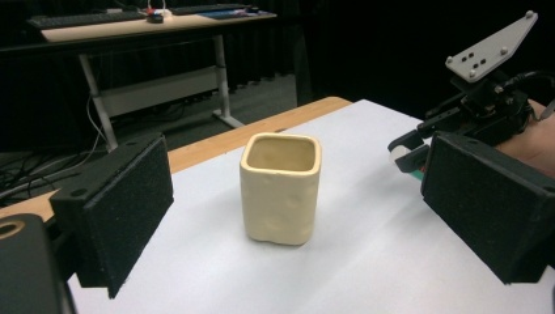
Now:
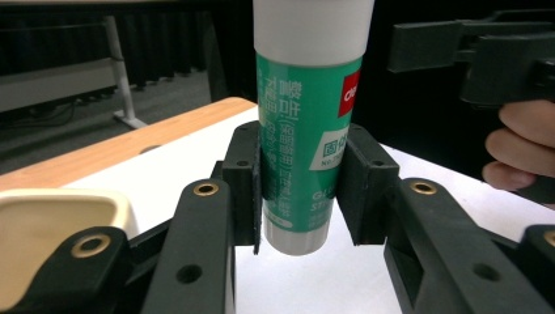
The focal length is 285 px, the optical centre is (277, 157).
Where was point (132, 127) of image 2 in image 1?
[227, 124]
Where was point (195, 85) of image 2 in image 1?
[278, 88]
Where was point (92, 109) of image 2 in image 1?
[195, 108]
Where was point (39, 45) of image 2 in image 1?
[164, 57]
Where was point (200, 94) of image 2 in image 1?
[283, 96]
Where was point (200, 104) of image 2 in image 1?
[284, 105]
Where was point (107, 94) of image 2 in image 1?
[207, 96]
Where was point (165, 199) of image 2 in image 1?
hidden
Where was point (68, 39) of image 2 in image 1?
[183, 52]
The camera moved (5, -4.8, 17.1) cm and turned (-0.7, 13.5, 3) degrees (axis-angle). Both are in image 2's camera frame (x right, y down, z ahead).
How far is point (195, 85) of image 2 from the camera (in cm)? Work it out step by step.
Same point in image 1: (278, 88)
Lens distortion: small
Without the rotation = (278, 88) rotated by (0.7, -13.5, -3) degrees = (206, 84)
Shift in x = 206 - 195 = 11 px
Pixels from centre = 206 - 277 = -71 px
Depth = (focal length × move right - pixels from centre × move ahead) / shift = (285 × 5 - (-71) × 17.1) / 11 = (1425 - (-1214.1)) / 11 = 2639.1 / 11 = 239.9 cm
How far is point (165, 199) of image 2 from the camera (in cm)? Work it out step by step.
Same point in image 1: hidden, so can't triangulate
Depth by eye ≈ 31.6 cm
